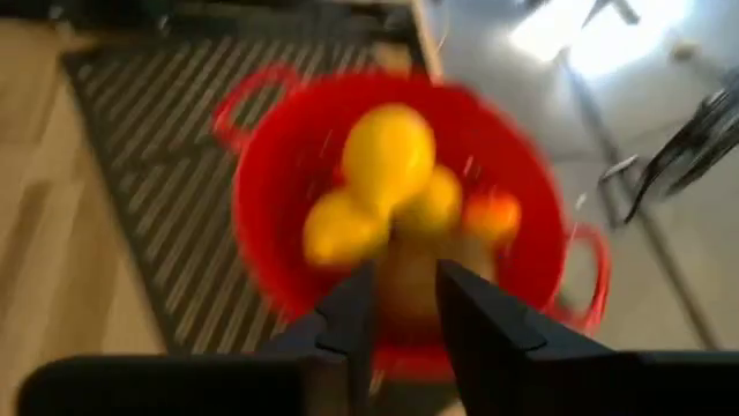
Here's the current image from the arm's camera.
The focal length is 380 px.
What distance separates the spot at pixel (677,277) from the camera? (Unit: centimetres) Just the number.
148.3
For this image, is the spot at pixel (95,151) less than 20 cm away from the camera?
no
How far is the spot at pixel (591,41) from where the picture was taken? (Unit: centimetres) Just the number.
220.4
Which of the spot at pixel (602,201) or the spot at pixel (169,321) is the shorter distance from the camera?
spot at pixel (169,321)
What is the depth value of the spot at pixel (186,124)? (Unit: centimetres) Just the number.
36.1
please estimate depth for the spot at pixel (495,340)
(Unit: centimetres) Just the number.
6.6
